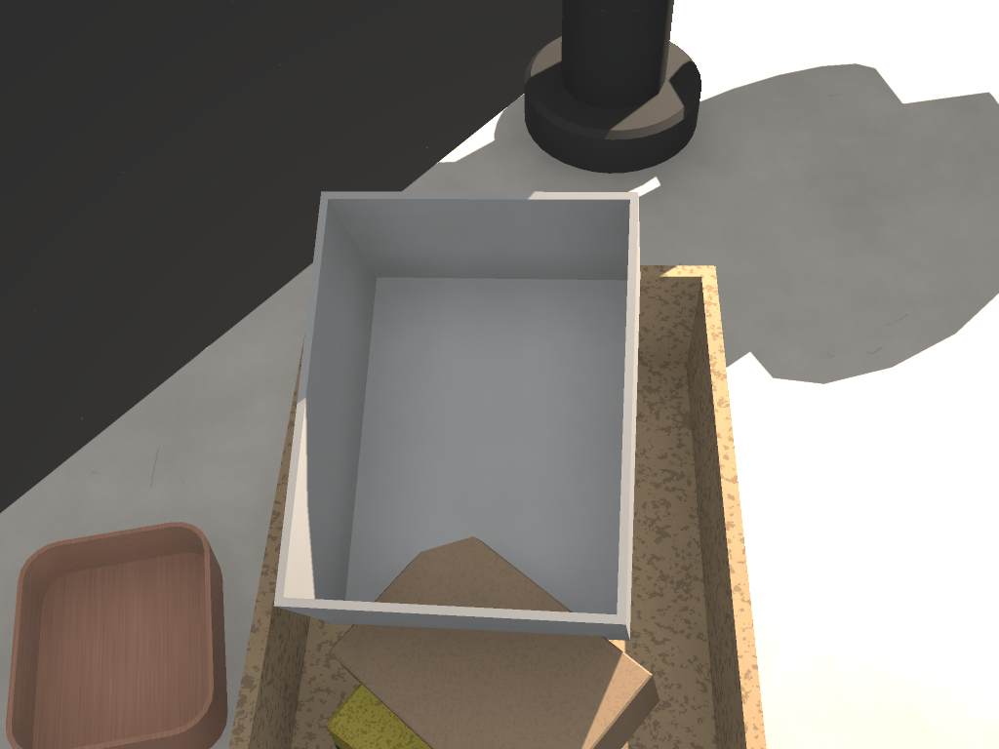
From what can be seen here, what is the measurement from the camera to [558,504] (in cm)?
48.9

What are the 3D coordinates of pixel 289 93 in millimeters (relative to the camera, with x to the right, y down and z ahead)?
(-398, -532, 2158)

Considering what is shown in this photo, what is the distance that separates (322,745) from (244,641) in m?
0.066

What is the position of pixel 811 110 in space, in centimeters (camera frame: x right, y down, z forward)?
(20.6, -17.4, 75.4)

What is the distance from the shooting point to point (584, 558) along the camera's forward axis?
48.1 cm

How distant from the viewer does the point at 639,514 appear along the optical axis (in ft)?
1.859

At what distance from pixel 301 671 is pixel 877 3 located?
622 millimetres

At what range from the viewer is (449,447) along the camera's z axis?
502 millimetres

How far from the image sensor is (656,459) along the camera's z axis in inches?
23.08

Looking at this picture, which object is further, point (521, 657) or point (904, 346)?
point (904, 346)

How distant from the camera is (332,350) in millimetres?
460

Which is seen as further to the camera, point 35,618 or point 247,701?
point 35,618

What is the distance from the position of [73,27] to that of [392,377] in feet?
6.832

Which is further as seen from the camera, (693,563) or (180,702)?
(693,563)

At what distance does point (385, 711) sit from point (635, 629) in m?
0.123

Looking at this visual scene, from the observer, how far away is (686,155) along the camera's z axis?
73.0 centimetres

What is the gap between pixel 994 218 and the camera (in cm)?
68.9
